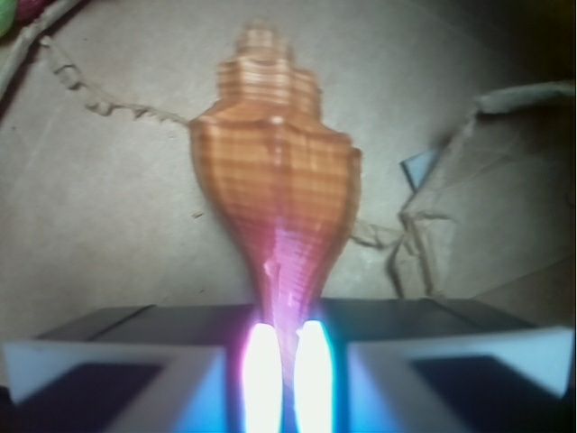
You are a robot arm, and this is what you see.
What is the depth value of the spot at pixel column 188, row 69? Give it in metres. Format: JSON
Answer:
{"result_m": 0.073}
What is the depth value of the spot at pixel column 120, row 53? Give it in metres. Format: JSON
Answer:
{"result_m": 0.072}
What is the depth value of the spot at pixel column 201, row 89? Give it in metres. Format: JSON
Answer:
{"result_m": 0.073}
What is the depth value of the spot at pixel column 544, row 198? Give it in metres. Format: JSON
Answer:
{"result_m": 0.072}
